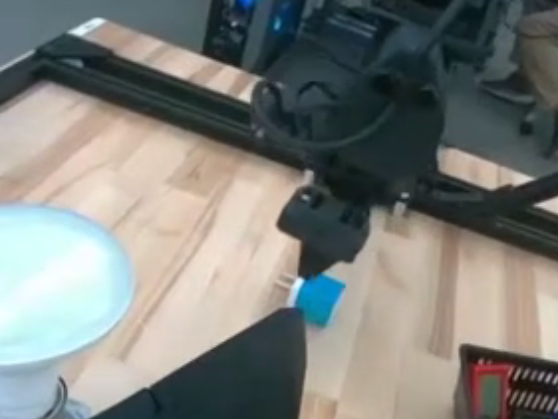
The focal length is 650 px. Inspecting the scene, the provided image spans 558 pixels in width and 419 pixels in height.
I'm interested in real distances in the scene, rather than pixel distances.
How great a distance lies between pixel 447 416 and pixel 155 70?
0.576 meters

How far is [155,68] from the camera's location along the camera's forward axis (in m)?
0.895

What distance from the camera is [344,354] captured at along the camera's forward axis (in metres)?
0.553

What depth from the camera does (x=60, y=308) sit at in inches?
11.96

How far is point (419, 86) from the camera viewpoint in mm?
351

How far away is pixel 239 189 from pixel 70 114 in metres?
0.207

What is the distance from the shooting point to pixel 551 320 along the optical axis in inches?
25.49

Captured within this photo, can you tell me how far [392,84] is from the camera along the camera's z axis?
0.355 meters

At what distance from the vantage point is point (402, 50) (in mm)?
366

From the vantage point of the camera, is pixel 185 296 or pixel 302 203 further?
pixel 185 296

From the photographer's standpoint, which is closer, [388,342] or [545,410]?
[545,410]

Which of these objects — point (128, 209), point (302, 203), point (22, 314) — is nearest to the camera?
point (22, 314)

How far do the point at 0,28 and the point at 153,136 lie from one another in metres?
2.551

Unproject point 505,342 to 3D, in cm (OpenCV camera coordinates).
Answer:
(22.3, 13.2, 60.5)

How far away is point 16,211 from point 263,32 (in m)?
2.306

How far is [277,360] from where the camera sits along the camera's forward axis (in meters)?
0.089

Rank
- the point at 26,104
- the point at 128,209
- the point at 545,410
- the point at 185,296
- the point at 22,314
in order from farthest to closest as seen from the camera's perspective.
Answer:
1. the point at 26,104
2. the point at 128,209
3. the point at 185,296
4. the point at 545,410
5. the point at 22,314

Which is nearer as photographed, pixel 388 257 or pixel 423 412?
pixel 423 412

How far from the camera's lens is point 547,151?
3.186 meters

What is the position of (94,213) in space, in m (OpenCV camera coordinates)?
(-0.165, 0.004, 0.638)

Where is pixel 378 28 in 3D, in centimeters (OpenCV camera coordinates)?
(6.0, -10.9, 38.6)

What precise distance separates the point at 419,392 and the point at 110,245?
0.309m

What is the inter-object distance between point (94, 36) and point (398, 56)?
65.2 centimetres
